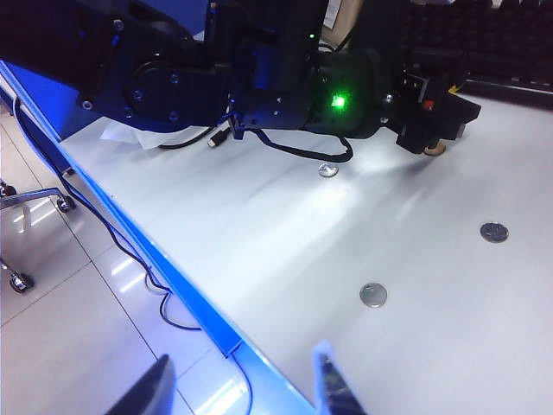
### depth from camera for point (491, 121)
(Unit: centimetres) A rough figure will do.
~37 centimetres.

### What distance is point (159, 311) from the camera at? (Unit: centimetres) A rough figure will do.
~129 centimetres.

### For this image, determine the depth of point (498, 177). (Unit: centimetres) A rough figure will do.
~33 centimetres.

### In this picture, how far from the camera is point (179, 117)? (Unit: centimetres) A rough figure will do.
~24 centimetres.

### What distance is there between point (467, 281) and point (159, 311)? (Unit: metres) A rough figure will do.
~1.18 metres.

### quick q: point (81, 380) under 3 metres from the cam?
Yep.

